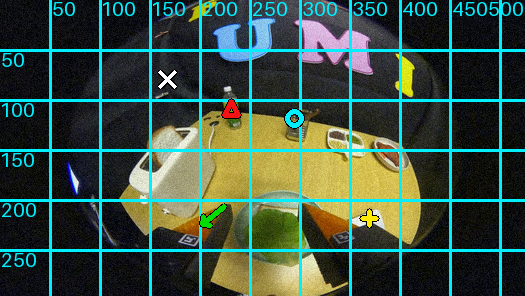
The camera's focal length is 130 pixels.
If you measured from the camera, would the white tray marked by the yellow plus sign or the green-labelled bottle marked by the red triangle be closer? The white tray
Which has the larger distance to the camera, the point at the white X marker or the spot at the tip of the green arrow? The point at the white X marker
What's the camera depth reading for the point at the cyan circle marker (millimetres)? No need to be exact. 512mm
